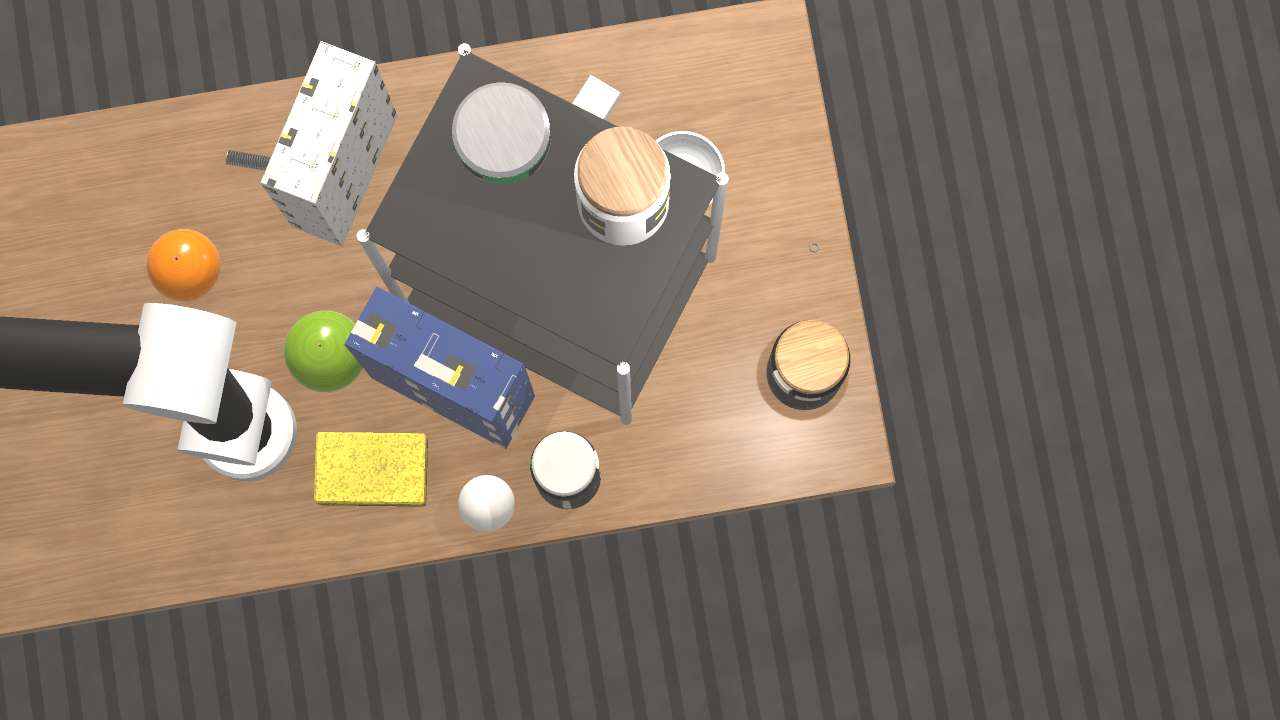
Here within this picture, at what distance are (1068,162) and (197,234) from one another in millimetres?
1256

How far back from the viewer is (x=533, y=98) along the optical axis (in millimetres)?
1997

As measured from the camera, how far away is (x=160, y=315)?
5.959 feet

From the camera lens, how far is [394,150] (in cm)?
239.0

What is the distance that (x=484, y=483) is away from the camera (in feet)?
7.500

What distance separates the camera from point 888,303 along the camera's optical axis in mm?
3020

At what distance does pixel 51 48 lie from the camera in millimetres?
3075

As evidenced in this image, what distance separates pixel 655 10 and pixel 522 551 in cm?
74.6

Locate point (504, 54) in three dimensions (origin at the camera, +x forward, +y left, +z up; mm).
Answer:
(2405, 142, 320)

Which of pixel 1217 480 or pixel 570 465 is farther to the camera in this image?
pixel 1217 480

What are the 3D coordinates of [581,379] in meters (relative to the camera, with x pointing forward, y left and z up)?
(2.346, 0.060, -0.020)

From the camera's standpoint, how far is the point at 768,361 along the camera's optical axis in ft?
7.616

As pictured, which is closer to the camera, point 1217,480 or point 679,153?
point 679,153

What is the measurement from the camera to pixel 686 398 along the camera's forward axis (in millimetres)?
2350

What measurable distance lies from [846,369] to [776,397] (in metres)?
0.125

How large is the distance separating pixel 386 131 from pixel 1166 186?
3.848ft

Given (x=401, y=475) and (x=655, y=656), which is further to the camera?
(x=655, y=656)
